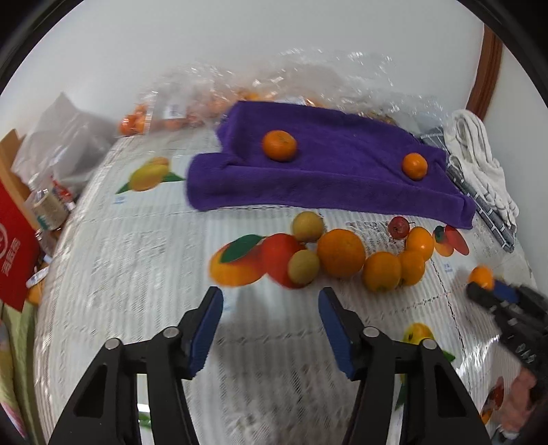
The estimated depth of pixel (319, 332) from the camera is 0.139 metres.
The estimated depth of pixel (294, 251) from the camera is 0.177 metres.
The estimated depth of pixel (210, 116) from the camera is 0.291 metres.
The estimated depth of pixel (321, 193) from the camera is 0.196 metres.
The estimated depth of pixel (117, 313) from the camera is 0.127 metres.
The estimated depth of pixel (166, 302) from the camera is 0.140 metres.
